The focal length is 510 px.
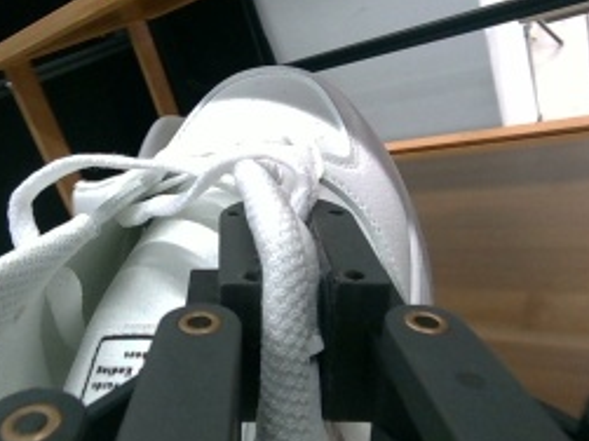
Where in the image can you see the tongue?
(158, 285)

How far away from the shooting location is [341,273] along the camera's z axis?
83 millimetres

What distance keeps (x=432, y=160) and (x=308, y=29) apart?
153.2 cm

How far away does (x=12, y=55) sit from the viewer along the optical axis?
0.310 meters

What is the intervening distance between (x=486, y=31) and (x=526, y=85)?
0.976 feet

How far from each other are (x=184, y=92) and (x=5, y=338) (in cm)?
158.3

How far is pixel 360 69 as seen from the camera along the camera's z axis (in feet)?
6.004

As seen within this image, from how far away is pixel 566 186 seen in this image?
12.06 inches

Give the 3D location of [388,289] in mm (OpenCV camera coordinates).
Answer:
(14, 11, 82)

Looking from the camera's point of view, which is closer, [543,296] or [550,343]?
[550,343]

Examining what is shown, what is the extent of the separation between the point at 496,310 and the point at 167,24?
5.019 feet

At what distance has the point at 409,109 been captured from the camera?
6.067 feet

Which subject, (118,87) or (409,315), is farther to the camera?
(118,87)

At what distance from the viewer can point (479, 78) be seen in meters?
1.700

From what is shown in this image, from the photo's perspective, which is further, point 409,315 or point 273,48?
point 273,48

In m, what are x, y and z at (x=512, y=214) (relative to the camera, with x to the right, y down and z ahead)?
(0.120, -0.003, 0.297)

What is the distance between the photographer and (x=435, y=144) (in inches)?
16.62

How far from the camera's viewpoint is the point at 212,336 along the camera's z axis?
2.81 inches
